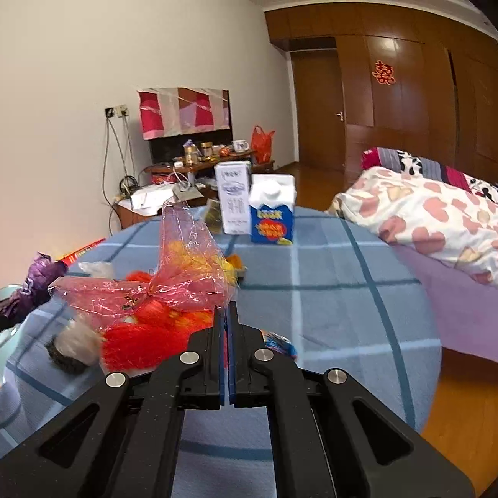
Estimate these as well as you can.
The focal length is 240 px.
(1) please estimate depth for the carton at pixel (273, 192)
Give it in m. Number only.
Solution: 0.353
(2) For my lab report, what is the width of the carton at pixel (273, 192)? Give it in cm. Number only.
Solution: 7.1
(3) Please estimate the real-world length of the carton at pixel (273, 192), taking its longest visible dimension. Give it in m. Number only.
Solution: 0.117
